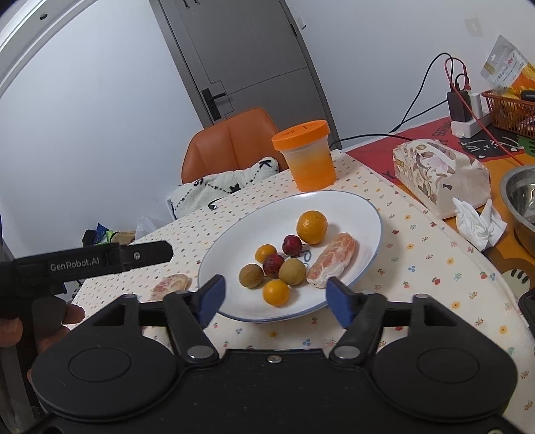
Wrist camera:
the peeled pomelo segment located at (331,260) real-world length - 6.4 cm
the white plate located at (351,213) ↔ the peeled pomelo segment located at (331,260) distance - 8.2 cm
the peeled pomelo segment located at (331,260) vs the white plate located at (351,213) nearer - the peeled pomelo segment
